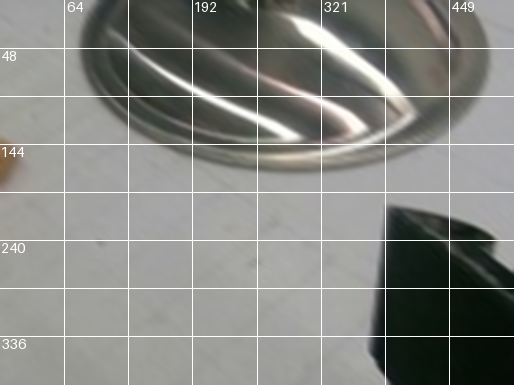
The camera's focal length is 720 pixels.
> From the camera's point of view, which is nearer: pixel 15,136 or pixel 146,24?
Pixel 15,136
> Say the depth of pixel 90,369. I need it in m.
About 0.175 m
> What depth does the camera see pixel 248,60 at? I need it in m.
About 0.256 m
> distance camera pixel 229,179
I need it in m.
About 0.227 m
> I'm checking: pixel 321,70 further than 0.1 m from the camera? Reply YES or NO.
YES
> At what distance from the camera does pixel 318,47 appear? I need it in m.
About 0.260 m
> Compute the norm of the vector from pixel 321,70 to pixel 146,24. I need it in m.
About 0.069 m
